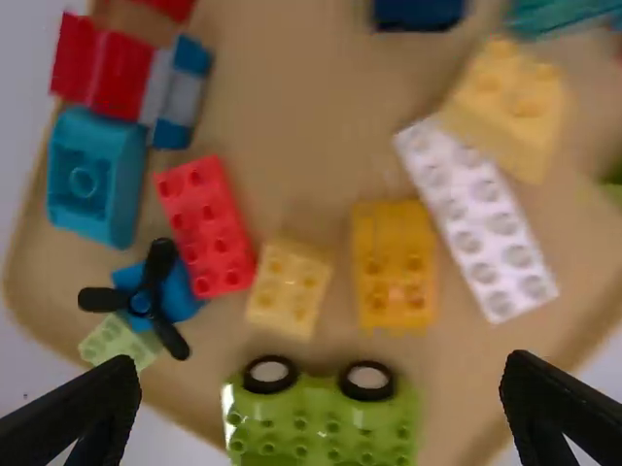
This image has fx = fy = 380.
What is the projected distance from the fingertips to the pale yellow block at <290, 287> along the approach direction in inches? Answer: 2.8
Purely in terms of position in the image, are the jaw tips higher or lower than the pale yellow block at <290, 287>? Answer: lower
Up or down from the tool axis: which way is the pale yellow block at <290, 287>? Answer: down
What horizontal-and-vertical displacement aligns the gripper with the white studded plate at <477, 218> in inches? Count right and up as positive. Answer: (+2.6, +0.3)
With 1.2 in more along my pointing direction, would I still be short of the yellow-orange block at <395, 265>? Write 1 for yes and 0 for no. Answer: 1
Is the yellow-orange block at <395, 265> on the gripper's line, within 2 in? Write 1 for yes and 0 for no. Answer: 1
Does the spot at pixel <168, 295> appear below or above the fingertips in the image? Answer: above
